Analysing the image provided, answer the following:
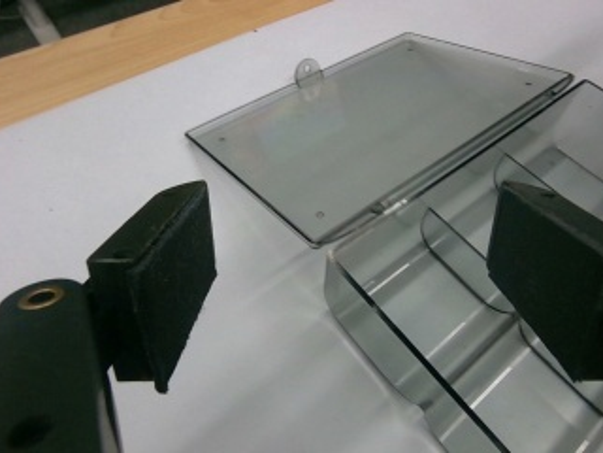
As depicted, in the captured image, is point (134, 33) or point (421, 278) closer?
point (421, 278)

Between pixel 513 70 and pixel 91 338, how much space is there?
1.000 ft

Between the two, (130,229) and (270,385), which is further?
(270,385)

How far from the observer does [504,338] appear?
17.8 centimetres

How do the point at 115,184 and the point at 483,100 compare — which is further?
the point at 483,100

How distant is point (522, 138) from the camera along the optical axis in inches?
8.32

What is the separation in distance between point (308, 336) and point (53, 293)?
0.122 m

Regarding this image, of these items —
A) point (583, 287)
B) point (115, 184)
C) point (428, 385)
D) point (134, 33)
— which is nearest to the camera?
point (583, 287)

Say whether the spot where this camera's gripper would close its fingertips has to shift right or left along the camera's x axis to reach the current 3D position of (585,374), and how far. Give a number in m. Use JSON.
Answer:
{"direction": "right", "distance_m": 0.028}

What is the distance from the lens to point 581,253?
61 mm

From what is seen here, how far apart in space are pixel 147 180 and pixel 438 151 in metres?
0.167

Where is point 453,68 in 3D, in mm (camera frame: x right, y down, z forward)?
(109, -113, 287)

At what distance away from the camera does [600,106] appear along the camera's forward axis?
0.691 ft

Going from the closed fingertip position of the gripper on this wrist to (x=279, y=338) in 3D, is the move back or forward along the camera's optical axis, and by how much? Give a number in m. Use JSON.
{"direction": "forward", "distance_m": 0.068}

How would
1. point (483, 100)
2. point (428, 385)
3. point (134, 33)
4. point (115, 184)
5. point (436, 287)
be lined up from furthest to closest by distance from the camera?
1. point (134, 33)
2. point (483, 100)
3. point (115, 184)
4. point (436, 287)
5. point (428, 385)

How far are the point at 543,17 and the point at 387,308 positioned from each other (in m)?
0.303

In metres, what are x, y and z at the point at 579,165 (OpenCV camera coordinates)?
(0.168, -0.037, 0.238)

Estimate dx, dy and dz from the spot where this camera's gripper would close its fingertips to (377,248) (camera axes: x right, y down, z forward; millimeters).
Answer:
(22, 9, 88)

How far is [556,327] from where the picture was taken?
0.066m

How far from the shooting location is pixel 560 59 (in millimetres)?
298

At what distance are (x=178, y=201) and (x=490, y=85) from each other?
0.840 feet

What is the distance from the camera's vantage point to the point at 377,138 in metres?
0.247

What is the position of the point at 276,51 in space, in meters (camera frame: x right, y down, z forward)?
(-0.018, -0.124, 0.292)

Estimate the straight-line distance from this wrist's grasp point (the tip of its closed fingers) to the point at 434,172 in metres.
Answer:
0.079

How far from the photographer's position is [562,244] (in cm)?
6.5

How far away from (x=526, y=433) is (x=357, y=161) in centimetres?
15.5

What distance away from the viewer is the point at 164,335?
3.22 inches
